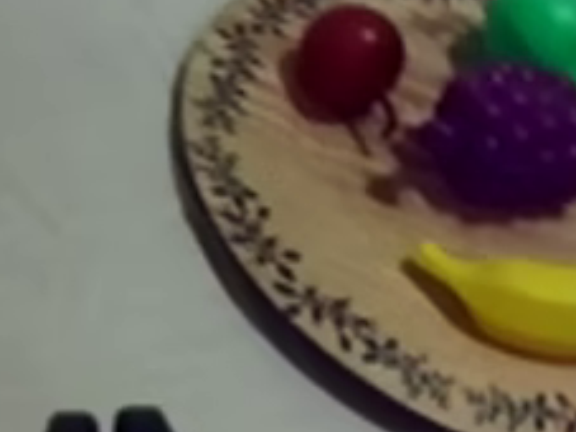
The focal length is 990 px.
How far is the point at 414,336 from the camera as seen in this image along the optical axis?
0.39m

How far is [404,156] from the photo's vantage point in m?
0.47

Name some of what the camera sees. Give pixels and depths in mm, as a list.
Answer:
- grapes [518,138]: 428 mm

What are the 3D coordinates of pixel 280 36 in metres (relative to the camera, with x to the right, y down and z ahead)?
(-0.003, -0.090, 0.494)

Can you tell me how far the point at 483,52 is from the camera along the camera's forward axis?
0.52 meters

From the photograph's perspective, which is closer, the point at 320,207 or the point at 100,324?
the point at 100,324

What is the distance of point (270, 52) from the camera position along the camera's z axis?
1.580 ft

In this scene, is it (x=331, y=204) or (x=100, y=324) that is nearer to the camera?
(x=100, y=324)

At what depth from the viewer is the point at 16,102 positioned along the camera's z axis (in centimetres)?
42.2

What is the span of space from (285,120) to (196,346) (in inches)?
5.23

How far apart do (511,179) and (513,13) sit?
0.353ft

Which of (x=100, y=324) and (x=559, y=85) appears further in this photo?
(x=559, y=85)

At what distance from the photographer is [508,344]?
397 millimetres

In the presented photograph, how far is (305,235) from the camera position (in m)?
0.41

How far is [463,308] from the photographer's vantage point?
1.353 feet

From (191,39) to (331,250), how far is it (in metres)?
0.14

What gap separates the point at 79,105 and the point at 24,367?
14.1 centimetres

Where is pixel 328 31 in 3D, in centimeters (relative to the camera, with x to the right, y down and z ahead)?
(2.0, -8.5, 45.5)
